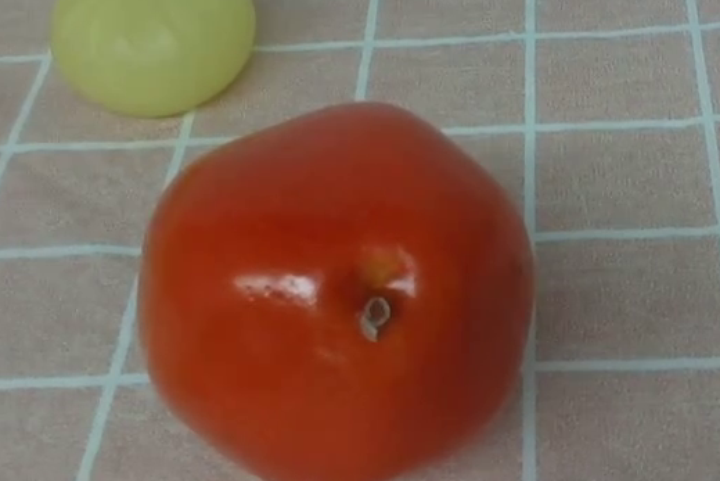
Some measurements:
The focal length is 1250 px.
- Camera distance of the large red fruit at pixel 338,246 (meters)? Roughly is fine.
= 0.22
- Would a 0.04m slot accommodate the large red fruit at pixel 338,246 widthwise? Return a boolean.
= false
